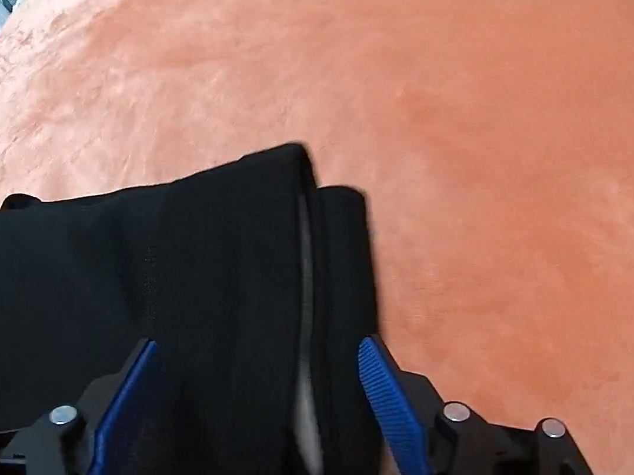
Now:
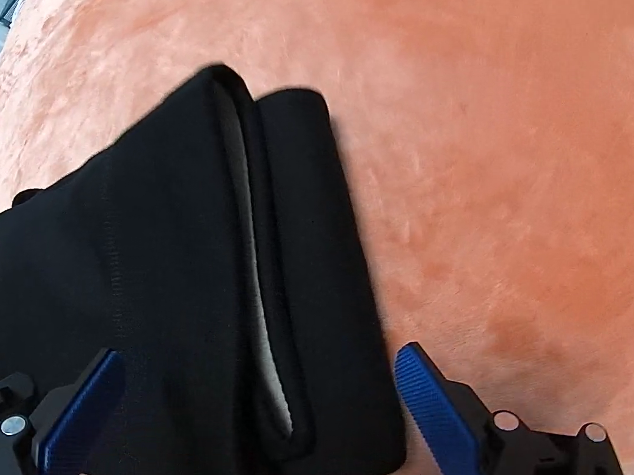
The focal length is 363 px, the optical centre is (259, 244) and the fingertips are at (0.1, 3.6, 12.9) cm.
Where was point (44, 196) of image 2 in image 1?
[59, 211]
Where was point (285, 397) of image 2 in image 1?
[321, 447]
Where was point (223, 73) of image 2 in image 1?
[299, 155]
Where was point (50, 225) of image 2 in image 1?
[65, 242]
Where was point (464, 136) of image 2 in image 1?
[469, 251]
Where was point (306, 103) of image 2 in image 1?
[353, 200]
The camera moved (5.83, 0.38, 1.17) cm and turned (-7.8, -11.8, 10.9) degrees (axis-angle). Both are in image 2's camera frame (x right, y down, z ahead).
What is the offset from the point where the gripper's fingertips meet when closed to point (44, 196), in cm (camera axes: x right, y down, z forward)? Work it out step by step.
In image 1: (59, 211)
Lens distortion: too large to triangulate
Depth by eye ≈ 23.2 cm
Right of the camera ≈ -15.8 cm
Down from the camera ≈ -3.6 cm
From the fingertips = (right, down, depth) - fingertips = (-15.8, -3.6, 23.2) - (0.1, 3.6, 12.9) = (-15.9, -7.2, 10.3) cm
Is that point where the fingertips would close? no
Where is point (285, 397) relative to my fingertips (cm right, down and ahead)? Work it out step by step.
In image 1: (321, 447)
Lens distortion: too large to triangulate
Depth by eye ≈ 13.6 cm
Right of the camera ≈ 1.1 cm
Down from the camera ≈ 6.1 cm
From the fingertips = (right, down, depth) - fingertips = (1.1, 6.1, 13.6) - (0.1, 3.6, 12.9) = (1.0, 2.5, 0.7) cm
Is that point where the fingertips would close? no
